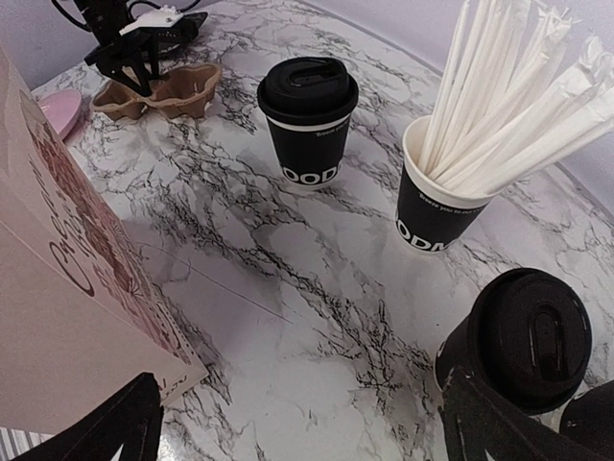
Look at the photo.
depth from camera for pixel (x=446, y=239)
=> around 0.268 metres
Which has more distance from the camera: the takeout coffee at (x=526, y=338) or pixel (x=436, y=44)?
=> pixel (x=436, y=44)
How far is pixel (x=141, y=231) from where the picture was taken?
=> around 0.332 metres
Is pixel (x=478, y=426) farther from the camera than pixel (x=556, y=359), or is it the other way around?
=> pixel (x=556, y=359)
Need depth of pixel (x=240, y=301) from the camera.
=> around 0.287 metres
